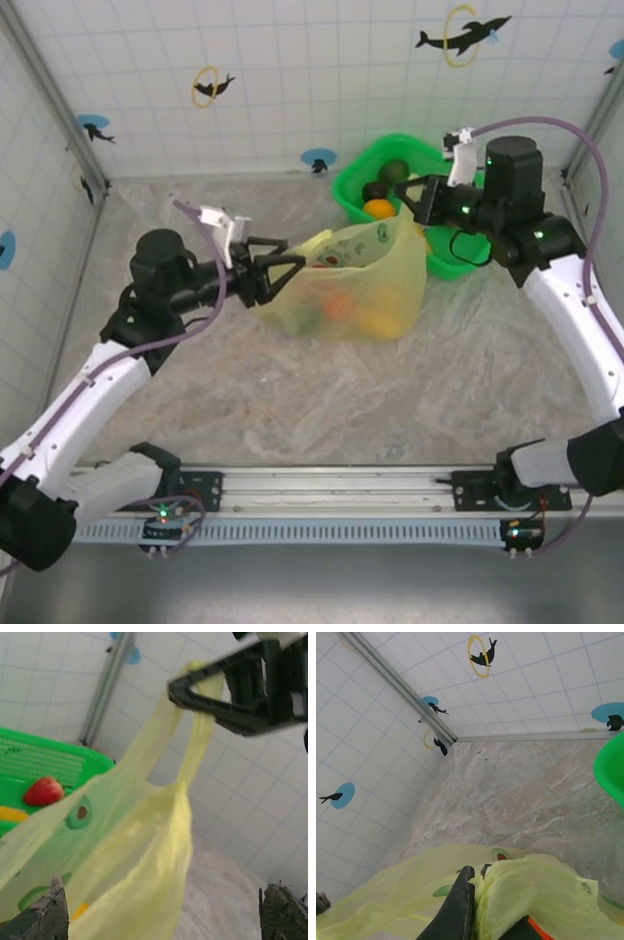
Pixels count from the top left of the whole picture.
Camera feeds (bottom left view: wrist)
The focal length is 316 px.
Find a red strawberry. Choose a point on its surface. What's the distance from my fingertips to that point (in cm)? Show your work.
Where the fingertips would meet: at (164, 902), depth ≈ 9.6 cm
Red strawberry: at (42, 790), depth ≈ 57.9 cm
Forward = object depth − fingertip depth = 57.9 − 9.6 = 48.3 cm
Right of the fingertips ≈ -21.8 cm
Down from the fingertips ≈ -4.1 cm
Total distance = √(forward² + right² + down²) = √(48.3² + (-21.8)² + (-4.1)²) = 53.2 cm
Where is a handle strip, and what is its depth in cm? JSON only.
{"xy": [195, 733], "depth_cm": 25.4}
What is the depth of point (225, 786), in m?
0.796
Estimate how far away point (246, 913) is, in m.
0.623
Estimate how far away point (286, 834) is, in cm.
75.6
